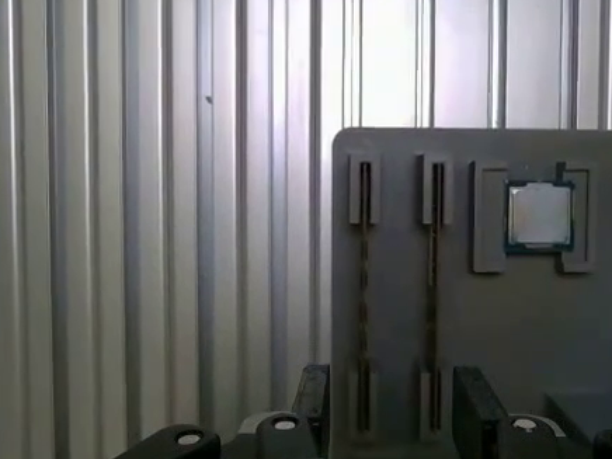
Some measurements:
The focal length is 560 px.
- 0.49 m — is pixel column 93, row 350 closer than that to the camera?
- Yep
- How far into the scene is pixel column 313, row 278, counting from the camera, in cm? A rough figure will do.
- Roughly 30 cm
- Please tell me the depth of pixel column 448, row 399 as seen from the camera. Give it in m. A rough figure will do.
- Roughly 0.29 m
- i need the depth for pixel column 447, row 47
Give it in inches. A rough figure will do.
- Roughly 11 in
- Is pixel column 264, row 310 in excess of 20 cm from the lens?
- Yep
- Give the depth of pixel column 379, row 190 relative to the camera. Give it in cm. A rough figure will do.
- Roughly 28 cm
